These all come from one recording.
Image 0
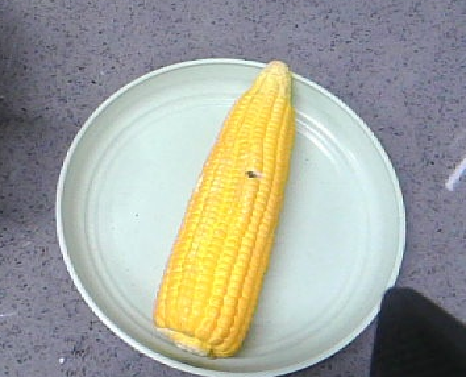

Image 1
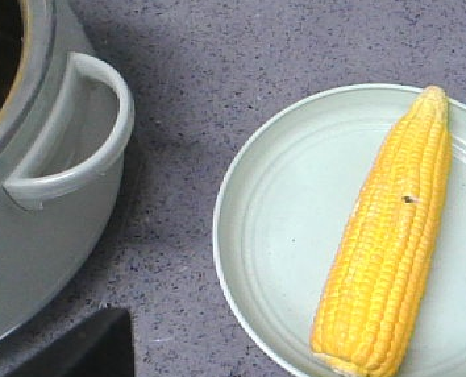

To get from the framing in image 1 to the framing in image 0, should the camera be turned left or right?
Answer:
right
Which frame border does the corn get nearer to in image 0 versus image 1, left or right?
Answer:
left
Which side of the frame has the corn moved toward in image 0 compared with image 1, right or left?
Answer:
left
